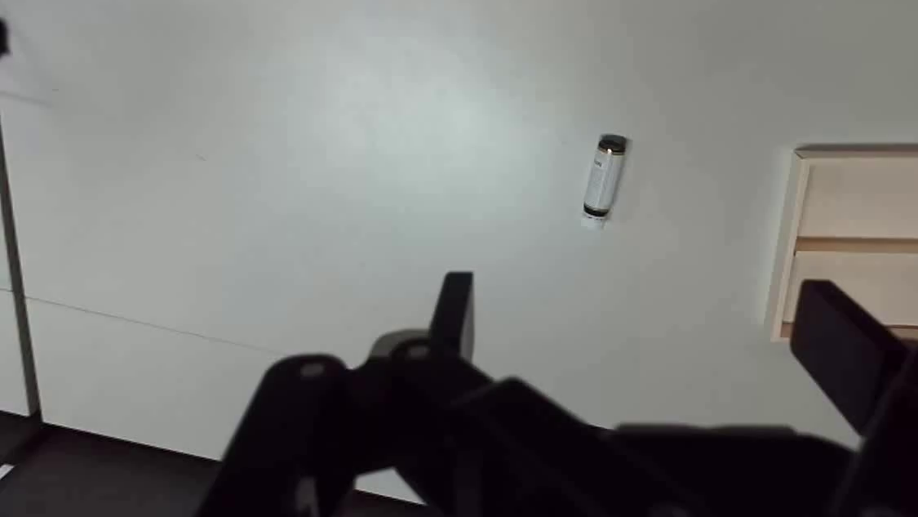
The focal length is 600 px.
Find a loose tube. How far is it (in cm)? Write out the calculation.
Location: (605, 177)
Edges: (594, 219), (615, 134)
Apparent size = sqrt((615 - 594)**2 + (219 - 134)**2) = 88 px
Real size ~ 7.9 cm
Depth = focal length * real size / apparent size = 600 * 7.9 / 88 = 53.9 cm
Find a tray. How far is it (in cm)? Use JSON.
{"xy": [913, 202], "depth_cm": 53.0}
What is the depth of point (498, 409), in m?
0.09
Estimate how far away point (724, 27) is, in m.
0.48
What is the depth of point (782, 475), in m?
0.09
